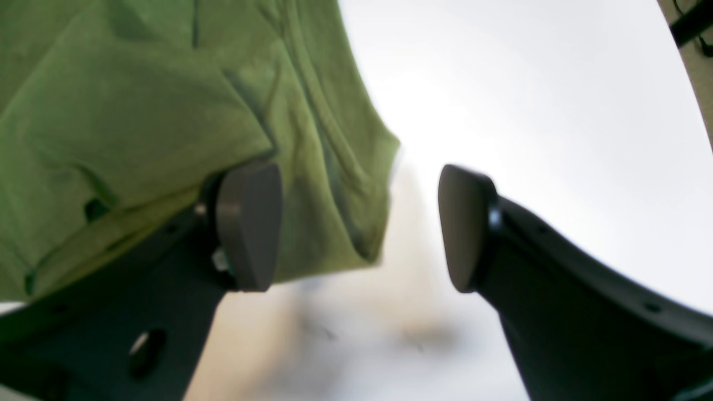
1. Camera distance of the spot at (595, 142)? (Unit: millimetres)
122 millimetres.
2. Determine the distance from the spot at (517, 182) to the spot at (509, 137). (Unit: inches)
0.7 inches.
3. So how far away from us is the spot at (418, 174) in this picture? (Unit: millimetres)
132 millimetres.
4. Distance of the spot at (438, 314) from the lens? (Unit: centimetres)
12.9 centimetres.
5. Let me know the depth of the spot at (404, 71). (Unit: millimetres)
134 millimetres.
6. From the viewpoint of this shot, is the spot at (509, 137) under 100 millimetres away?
No.
